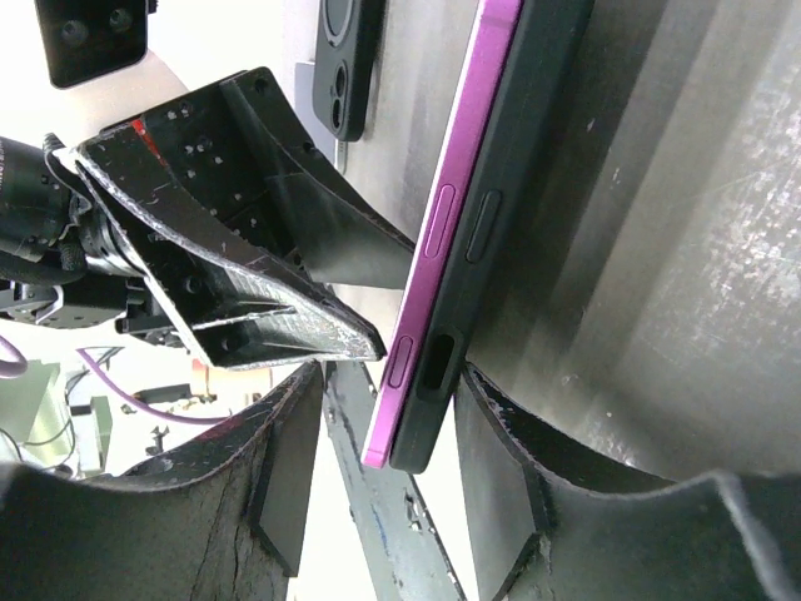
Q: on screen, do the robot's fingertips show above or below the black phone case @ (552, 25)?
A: below
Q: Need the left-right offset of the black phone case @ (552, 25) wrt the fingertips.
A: right 3.6 cm
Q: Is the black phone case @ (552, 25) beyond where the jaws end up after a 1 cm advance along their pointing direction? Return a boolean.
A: true
